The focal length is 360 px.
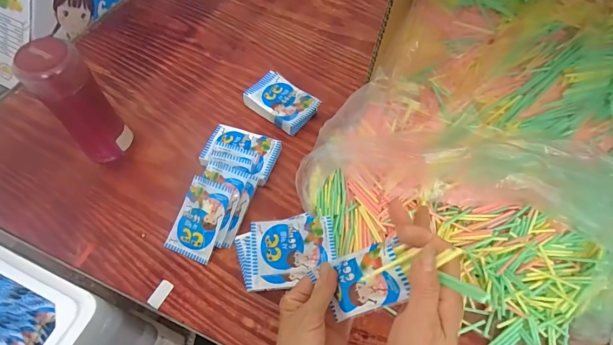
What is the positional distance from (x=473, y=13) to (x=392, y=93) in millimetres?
190

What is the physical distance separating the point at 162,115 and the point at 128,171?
118 mm

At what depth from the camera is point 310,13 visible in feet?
2.422

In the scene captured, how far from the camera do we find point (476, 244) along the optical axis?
0.460 meters

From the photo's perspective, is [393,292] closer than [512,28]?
Yes

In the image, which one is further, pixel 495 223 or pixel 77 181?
pixel 77 181

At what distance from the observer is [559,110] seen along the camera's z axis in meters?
0.483

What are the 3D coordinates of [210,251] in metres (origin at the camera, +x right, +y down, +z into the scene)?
(-0.126, 0.104, 0.466)

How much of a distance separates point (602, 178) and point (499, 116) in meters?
0.145

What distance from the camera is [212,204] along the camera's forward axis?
47.0 cm

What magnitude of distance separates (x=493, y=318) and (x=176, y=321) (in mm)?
381

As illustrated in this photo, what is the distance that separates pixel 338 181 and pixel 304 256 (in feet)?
0.388

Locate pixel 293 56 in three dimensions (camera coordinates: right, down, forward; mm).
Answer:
(-25, -217, 668)

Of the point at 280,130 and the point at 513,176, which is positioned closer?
the point at 513,176

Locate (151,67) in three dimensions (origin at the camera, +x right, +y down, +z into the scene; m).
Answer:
(-0.285, -0.192, 0.654)

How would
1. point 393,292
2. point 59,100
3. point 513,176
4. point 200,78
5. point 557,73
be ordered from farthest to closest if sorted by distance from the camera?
point 200,78, point 557,73, point 59,100, point 513,176, point 393,292

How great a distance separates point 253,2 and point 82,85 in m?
0.433

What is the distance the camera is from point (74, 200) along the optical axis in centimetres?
50.7

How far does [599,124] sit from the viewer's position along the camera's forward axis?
469 millimetres

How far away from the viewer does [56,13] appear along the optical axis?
0.653 m

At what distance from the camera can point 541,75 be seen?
0.501 meters

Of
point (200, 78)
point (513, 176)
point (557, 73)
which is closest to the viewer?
point (513, 176)

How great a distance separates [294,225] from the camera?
0.461 m
